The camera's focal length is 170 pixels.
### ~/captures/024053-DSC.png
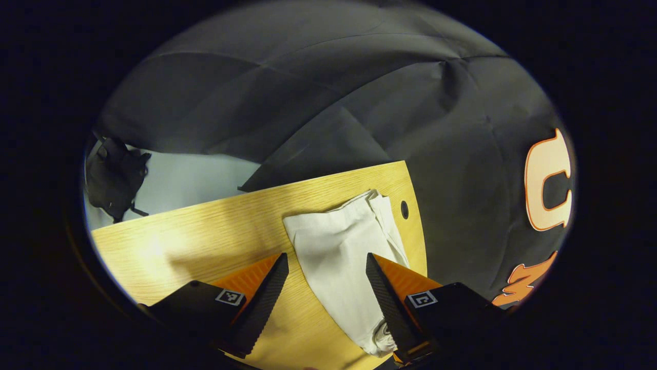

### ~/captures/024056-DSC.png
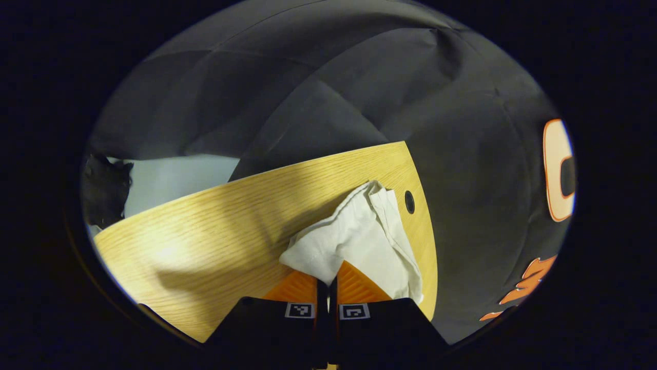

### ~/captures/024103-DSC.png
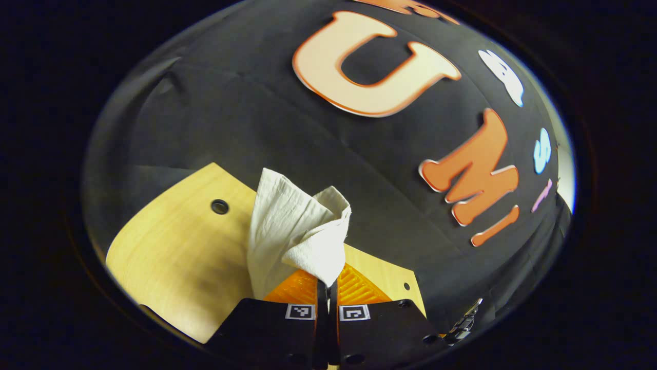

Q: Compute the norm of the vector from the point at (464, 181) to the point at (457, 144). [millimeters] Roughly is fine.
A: 108
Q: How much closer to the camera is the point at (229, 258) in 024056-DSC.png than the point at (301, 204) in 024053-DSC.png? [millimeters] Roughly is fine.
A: 102
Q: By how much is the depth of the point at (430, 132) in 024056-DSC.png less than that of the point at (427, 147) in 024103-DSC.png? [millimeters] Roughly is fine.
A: 36
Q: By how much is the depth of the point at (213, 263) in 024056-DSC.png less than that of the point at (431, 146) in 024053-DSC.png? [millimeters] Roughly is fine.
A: 208
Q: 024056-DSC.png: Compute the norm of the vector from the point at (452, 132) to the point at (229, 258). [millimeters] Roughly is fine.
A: 319
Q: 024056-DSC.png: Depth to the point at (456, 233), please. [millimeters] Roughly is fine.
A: 226
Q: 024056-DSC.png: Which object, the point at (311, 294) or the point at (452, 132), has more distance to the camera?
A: point at (452, 132)
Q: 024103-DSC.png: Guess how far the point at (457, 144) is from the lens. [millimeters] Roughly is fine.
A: 240
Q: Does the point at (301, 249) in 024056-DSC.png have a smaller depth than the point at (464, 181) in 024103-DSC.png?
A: yes
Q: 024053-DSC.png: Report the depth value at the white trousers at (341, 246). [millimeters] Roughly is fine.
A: 190
